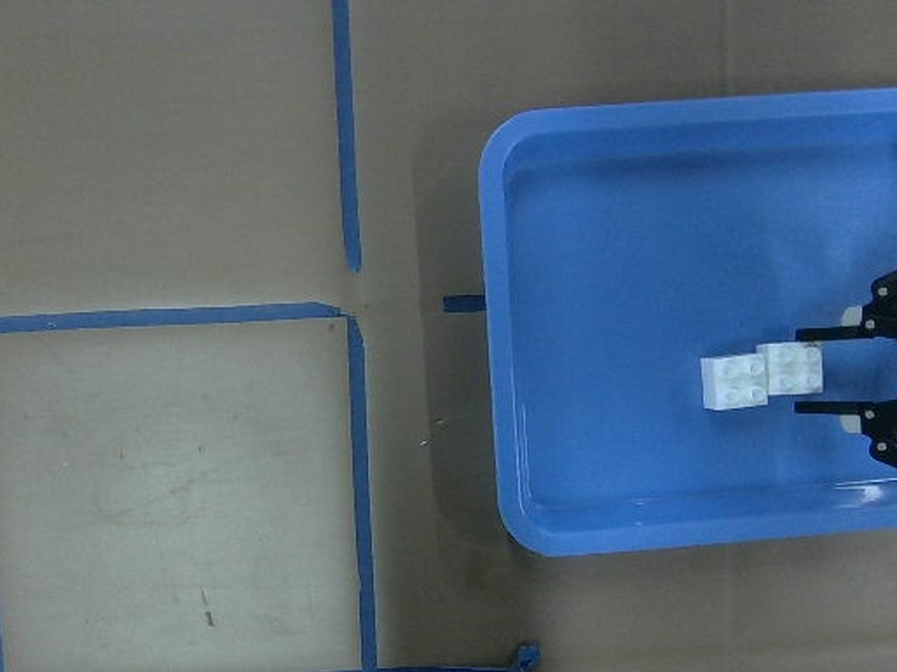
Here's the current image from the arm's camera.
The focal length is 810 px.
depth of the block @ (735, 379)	499 mm
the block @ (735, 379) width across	37 mm
